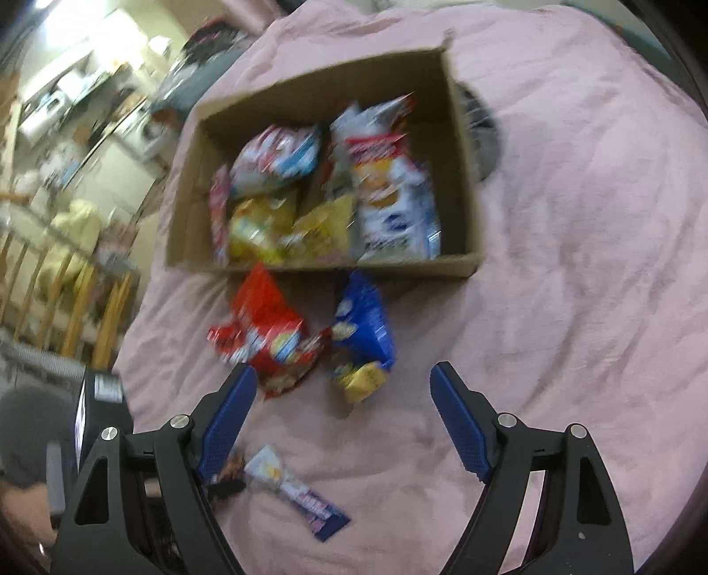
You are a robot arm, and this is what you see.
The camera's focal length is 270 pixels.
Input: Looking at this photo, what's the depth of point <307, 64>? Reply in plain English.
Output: Seen from the camera, point <307, 64> lies at a depth of 54.1 centimeters.
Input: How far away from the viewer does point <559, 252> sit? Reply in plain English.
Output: Point <559, 252> sits 18.3 centimeters from the camera.
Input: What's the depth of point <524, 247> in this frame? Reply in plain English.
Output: Point <524, 247> is at a depth of 20.0 centimeters.
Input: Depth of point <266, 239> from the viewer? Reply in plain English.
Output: Point <266, 239> appears at a camera distance of 25.4 centimeters.
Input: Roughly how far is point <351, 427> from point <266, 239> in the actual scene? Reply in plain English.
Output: Taking depth into account, point <351, 427> and point <266, 239> are 18.5 centimeters apart.
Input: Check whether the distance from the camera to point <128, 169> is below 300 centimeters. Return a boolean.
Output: True
